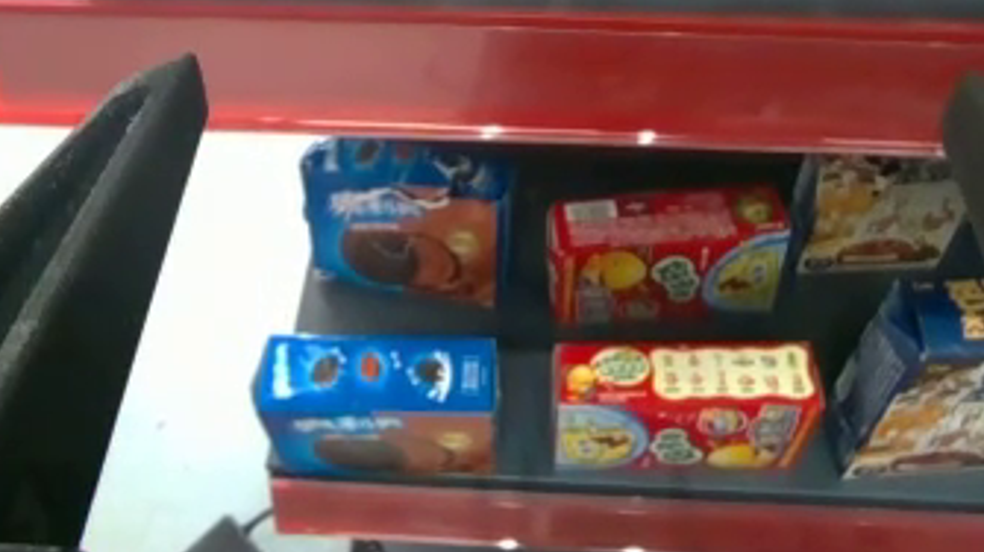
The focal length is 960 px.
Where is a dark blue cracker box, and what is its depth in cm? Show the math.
Position in the image: (374, 403)
Edges: (257, 405), (494, 405)
Span in pixels = 494 - 257 = 237 px
Physical span ≈ 13.2 cm
Distance from the camera = focal length × physical span / span in pixels = 960 × 13.2 / 237 = 53.5 cm
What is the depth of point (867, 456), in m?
0.550
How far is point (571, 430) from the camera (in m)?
0.541
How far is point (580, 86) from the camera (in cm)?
28.8
